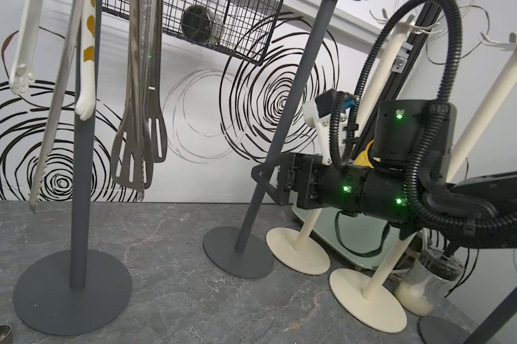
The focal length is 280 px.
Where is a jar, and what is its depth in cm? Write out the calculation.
Pixel: (433, 274)
Endpoints: (408, 310), (446, 256)
Apparent size = √((446 - 408)² + (310 - 256)²) = 66 px
True size ≈ 11.5 cm
Depth = focal length · true size / apparent size = 280 · 11.5 / 66 = 48.8 cm
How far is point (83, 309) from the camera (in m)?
0.350
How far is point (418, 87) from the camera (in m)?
0.710
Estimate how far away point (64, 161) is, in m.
0.532
